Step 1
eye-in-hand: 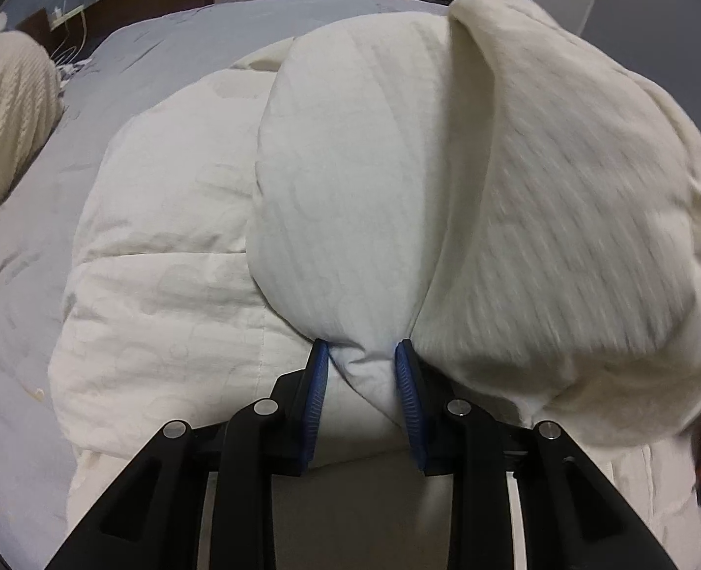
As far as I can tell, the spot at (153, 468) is 0.053 m from the camera.
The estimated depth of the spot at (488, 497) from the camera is 0.045 m.
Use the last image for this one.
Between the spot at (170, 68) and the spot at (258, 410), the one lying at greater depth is the spot at (170, 68).
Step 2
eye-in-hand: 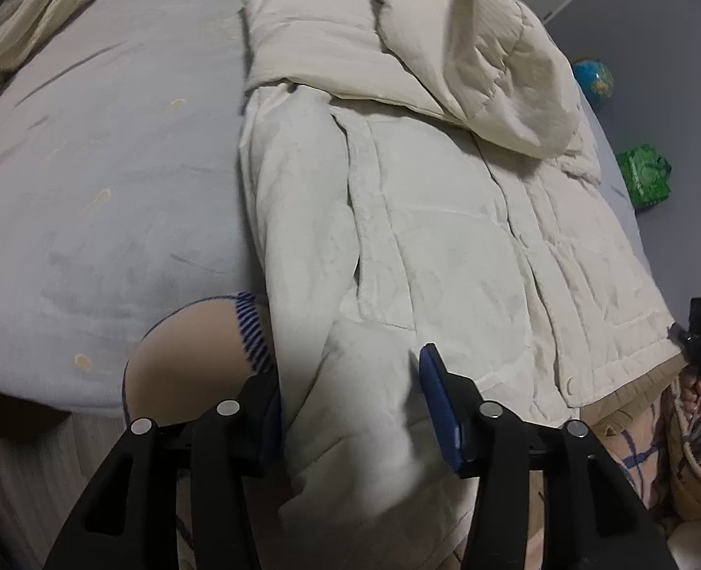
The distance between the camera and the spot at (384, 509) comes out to 0.083 m.
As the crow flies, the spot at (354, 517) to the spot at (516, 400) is 0.135 m.
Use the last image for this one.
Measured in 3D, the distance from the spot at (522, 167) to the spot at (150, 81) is 0.381 m.
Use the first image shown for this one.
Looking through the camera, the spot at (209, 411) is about 0.102 m away.
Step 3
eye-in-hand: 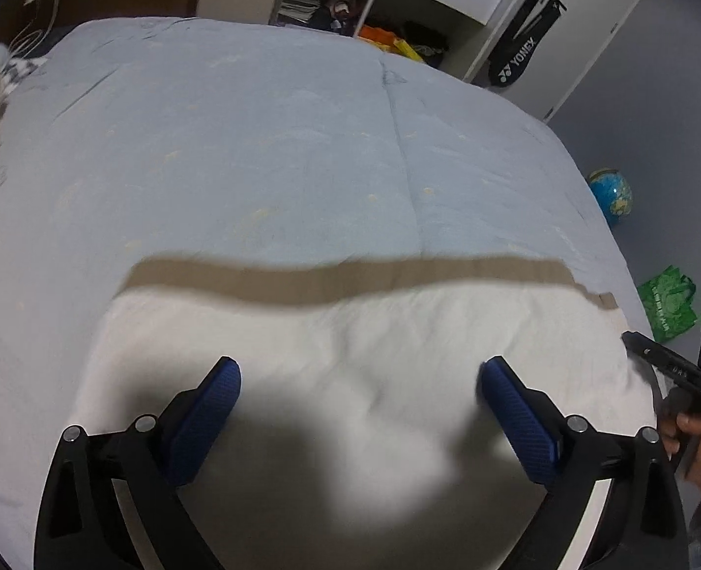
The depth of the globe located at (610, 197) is 0.991 m.
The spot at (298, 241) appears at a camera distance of 0.233 m.
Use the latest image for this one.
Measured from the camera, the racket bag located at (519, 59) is 1.145 m away.
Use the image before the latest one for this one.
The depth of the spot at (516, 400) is 0.165 m.
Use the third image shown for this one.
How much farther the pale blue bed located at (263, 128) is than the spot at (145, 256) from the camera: 0.107 m.
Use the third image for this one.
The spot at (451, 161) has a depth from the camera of 0.383 m.
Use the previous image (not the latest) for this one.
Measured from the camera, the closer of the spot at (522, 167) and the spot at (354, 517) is the spot at (354, 517).
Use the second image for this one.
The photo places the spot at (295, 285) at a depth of 0.129 m.
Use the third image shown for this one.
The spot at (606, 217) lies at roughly 1.061 m from the camera.
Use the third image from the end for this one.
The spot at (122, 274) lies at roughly 0.114 m from the camera.
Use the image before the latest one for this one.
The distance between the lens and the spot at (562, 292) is 0.222 m.
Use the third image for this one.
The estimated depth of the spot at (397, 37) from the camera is 1.186 m.
